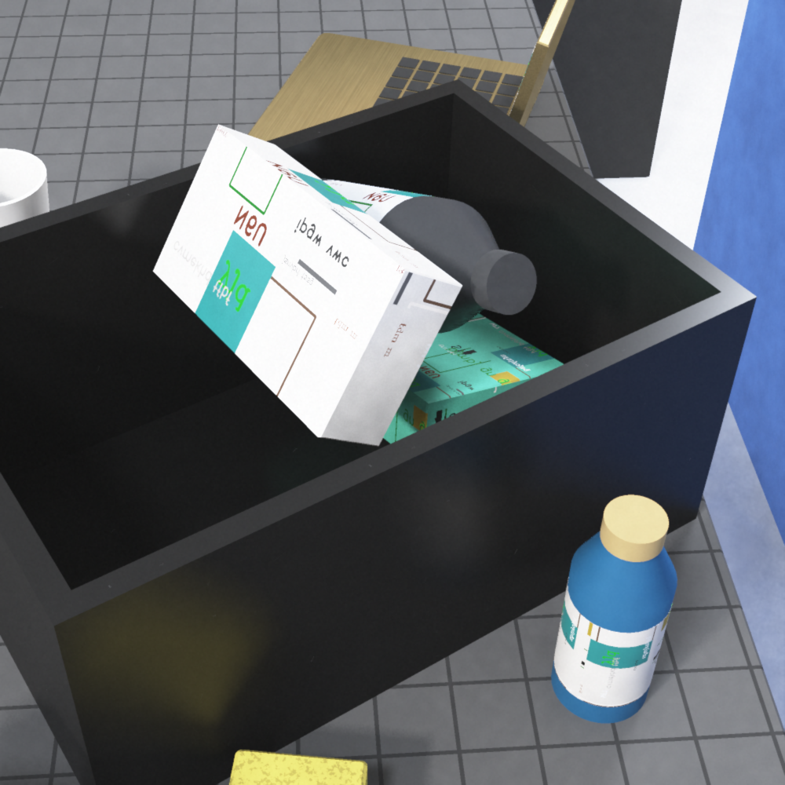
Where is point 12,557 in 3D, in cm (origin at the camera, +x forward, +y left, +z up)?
(52.0, 15.5, -6.7)

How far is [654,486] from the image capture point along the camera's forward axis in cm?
70.9

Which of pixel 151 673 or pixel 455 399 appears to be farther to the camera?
pixel 455 399

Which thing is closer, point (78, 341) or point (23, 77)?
point (78, 341)

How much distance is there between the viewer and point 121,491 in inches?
30.23

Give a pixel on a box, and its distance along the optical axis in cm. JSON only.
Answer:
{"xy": [304, 287], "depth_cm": 61.9}

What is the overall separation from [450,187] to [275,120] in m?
0.280

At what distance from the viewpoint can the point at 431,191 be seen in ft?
2.737

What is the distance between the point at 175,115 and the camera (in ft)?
3.579

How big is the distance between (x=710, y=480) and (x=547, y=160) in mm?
972

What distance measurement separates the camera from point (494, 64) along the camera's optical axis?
114.3 cm

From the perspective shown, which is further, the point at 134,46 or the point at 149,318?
the point at 134,46

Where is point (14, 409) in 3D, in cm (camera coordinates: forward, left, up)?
(74.3, 22.0, -1.0)

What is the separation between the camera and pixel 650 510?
1.950 feet

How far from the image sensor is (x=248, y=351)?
2.110 feet

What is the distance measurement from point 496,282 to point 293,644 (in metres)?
0.196

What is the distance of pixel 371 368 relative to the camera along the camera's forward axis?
0.593m

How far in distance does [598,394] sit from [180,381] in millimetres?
301
